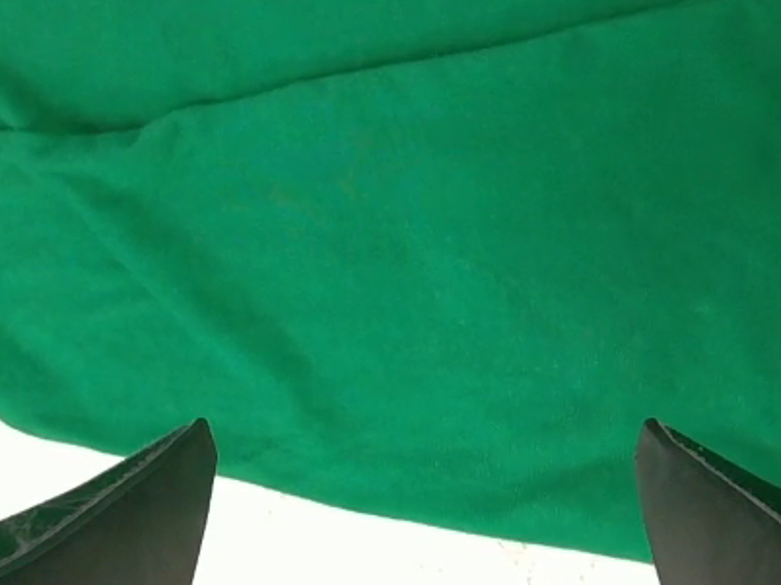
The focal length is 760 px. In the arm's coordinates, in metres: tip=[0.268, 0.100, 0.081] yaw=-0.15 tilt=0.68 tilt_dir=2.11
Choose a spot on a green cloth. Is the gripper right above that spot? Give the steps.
Green cloth: pixel (416, 179)
Going straight down, the gripper lands at: (543, 332)
Error right in the picture ≈ -0.038 m
Error up in the picture ≈ 0.039 m
Picture right, in the arm's axes = (cos(yaw), sin(yaw)) = (cos(-0.15), sin(-0.15)) = (0.989, -0.149)
Picture up, in the arm's axes = (-sin(yaw), cos(yaw)) = (0.149, 0.989)
Move = error right × picture right + error up × picture up = -0.038 × (0.989, -0.149) + 0.039 × (0.149, 0.989) = (-0.032, 0.044) m
Goal = tip + move = (0.268, 0.100) + (-0.032, 0.044) = (0.236, 0.144) m
Length of the move = √((-0.032)² + 0.044²) = 0.054 m
Lined up (within 0.02 m)? 0.054 ≥ 0.02, so no
